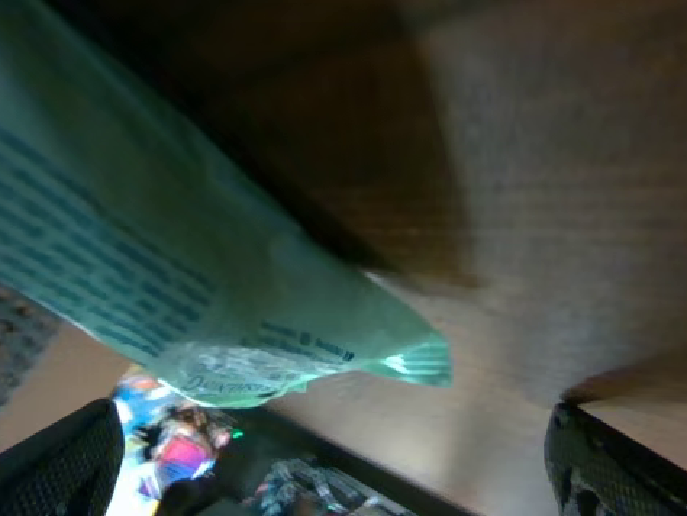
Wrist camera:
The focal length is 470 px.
how much do we translate the arm in the plane normal to the approach direction to target the green packet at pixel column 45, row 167
Answer in millimetres. Answer in a sentence.
Answer:
To line the gripper up with the green packet, it should move 37 mm left and 56 mm up.
